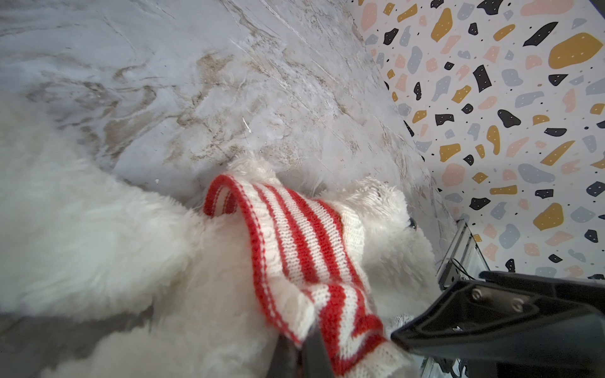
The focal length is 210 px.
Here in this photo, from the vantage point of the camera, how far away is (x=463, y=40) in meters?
0.516

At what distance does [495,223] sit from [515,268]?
0.119 metres

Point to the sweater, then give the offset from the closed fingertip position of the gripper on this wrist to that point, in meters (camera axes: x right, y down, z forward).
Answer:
[295,235], offset (-0.001, -0.033, 0.016)

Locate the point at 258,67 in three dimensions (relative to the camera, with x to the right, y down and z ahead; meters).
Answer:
(-0.053, -0.163, 0.282)

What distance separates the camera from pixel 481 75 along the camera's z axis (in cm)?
51.2

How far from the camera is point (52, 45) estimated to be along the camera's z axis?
15.5 centimetres

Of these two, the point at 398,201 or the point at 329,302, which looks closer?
the point at 329,302

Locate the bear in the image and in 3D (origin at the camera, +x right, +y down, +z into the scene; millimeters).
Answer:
(98, 245), at (-87, 19, 92)

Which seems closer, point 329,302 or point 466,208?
point 329,302

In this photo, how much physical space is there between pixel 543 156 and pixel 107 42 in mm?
775

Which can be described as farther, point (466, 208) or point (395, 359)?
point (466, 208)

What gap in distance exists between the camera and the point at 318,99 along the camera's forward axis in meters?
0.345

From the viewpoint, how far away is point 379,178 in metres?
0.384

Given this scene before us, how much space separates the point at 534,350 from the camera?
0.301ft

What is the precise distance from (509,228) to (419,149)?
0.944 feet

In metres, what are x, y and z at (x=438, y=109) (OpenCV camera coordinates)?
(0.381, -0.227, 0.579)

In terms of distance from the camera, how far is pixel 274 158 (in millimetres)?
247

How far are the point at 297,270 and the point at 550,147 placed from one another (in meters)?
0.684

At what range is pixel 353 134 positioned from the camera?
0.376 meters
